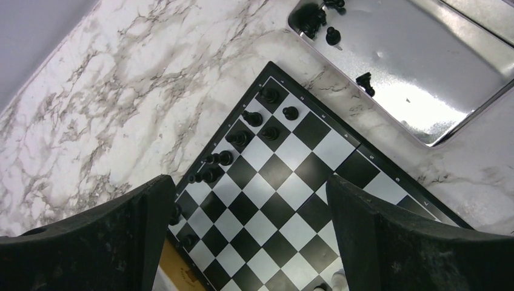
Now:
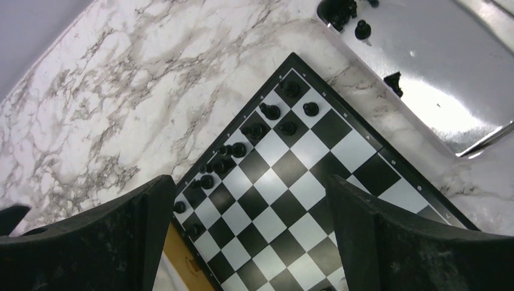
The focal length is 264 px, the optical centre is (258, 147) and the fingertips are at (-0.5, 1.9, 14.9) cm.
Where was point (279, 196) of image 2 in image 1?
[267, 199]
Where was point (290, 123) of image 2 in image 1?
[272, 128]
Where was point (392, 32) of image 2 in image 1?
[360, 36]
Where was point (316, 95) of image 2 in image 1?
[295, 99]
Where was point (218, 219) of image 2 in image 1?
[211, 227]
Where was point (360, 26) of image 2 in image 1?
[330, 32]
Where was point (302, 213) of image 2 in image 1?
[291, 213]
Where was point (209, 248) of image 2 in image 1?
[204, 257]
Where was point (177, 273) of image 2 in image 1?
[174, 286]
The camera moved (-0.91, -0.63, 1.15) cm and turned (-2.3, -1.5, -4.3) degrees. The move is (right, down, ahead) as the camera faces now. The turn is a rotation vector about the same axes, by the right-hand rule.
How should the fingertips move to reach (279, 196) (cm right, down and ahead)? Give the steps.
Match in image 1: (267, 199)
Lens distortion: small
Corrected for the turn = (267, 199) rotated by (2.3, 1.5, 4.3) degrees = (270, 189)
Disparity in x = 270 − 279 = -9 px, too small to triangulate
Depth ≈ 30.2 cm
Right of the camera = (x − centre x) × depth / focal length = (279 − 258) × 30.2 / 264 = 2.4 cm
Down from the camera = (y − centre y) × depth / focal length = (196 − 147) × 30.2 / 264 = 5.6 cm
From the fingertips = (right, down, depth) − fingertips = (2.4, 5.6, 30.2) − (-0.5, 1.9, 14.9) = (2.9, 3.7, 15.3) cm
Between the fingers? no
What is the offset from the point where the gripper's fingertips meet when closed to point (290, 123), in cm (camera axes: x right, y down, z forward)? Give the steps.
Match in image 1: (272, 128)
Lens distortion: small
Corrected for the turn = (272, 128) rotated by (2.3, 1.5, 4.3) degrees = (281, 119)
Disparity in x = 281 − 290 = -9 px, too small to triangulate
Depth ≈ 29.2 cm
Right of the camera = (x − centre x) × depth / focal length = (290 − 258) × 29.2 / 264 = 3.5 cm
Down from the camera = (y − centre y) × depth / focal length = (123 − 147) × 29.2 / 264 = -2.7 cm
From the fingertips = (right, down, depth) − fingertips = (3.5, -2.7, 29.2) − (-0.5, 1.9, 14.9) = (4.0, -4.6, 14.3) cm
Between the fingers? no
